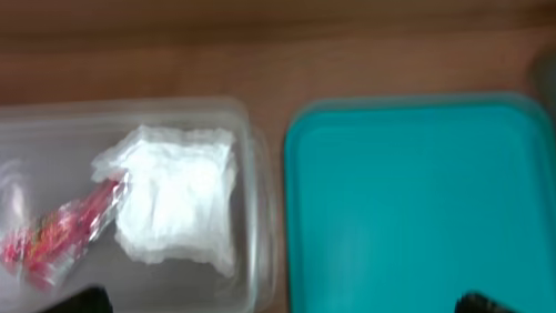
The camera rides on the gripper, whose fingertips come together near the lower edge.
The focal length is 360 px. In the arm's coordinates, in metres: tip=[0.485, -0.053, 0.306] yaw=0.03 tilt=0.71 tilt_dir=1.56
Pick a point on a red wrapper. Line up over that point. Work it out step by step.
Red wrapper: at (57, 231)
Going straight down, the gripper lands at: (273, 279)
Offset right in the image: about -0.217 m
Offset up in the image: about 0.046 m
Image right, in the arm's axes = (cos(yaw), sin(yaw)) = (cos(0.03), sin(0.03)) = (1.000, 0.030)
Image up, in the arm's axes = (-sin(yaw), cos(yaw)) = (-0.030, 1.000)
Move = offset right * image right + offset up * image up = -0.217 * (1.000, 0.030) + 0.046 * (-0.030, 1.000) = (-0.218, 0.039) m
New position = tip + move = (0.485, -0.053) + (-0.218, 0.039) = (0.267, -0.014) m
Length of the move = sqrt((-0.218)^2 + 0.039^2) = 0.221 m
Lined up already (within 0.02 m)? 0.221 >= 0.02, so no
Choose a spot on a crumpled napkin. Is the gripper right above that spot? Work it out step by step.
Crumpled napkin: at (180, 194)
Going straight down, the gripper lands at: (273, 279)
Offset right in the image: about -0.096 m
Offset up in the image: about 0.083 m
Image right, in the arm's axes = (cos(yaw), sin(yaw)) = (cos(0.03), sin(0.03)) = (1.000, 0.030)
Image up, in the arm's axes = (-sin(yaw), cos(yaw)) = (-0.030, 1.000)
Move = offset right * image right + offset up * image up = -0.096 * (1.000, 0.030) + 0.083 * (-0.030, 1.000) = (-0.098, 0.080) m
New position = tip + move = (0.485, -0.053) + (-0.098, 0.080) = (0.387, 0.027) m
Length of the move = sqrt((-0.098)^2 + 0.080^2) = 0.127 m
Lined up (within 0.02 m)? 0.127 >= 0.02, so no
